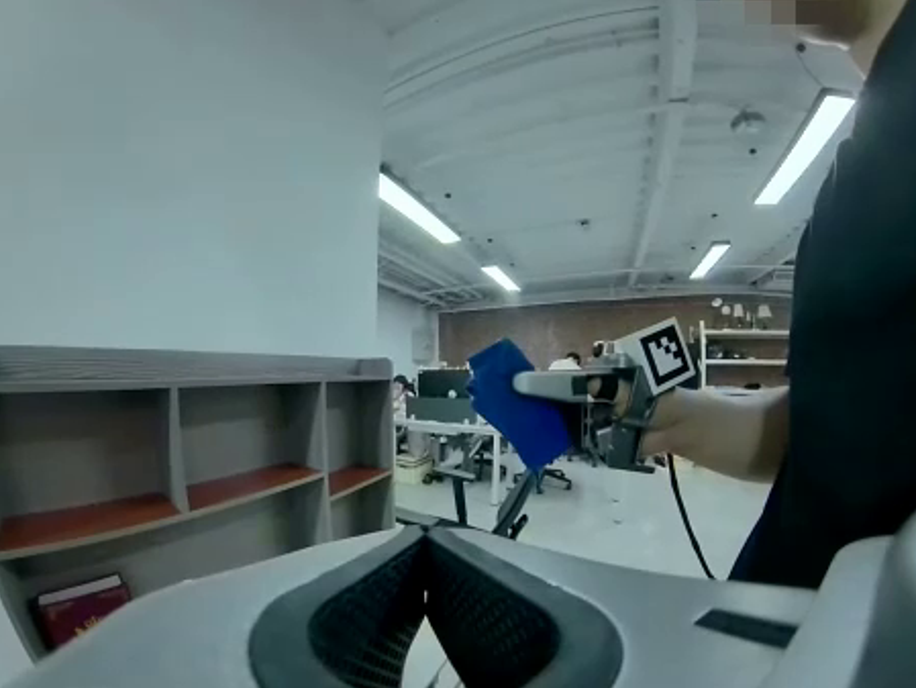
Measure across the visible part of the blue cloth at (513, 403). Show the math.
True span ~ 14.1 cm
Edge pixels: (482, 352), (549, 462)
Span in the image = sqrt((549 - 482)**2 + (462 - 352)**2) = 129 px
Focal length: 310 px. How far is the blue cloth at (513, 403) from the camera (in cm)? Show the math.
Distance from the camera = focal length * true span / span in the image = 310 * 14.1 / 129 = 33.9 cm
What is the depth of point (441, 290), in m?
4.33
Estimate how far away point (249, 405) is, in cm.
64.7
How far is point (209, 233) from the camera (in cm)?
54.3
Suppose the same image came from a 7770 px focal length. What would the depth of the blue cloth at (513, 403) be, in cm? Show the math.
Distance from the camera = focal length * true span / span in the image = 7770 * 14.1 / 129 = 849.3 cm
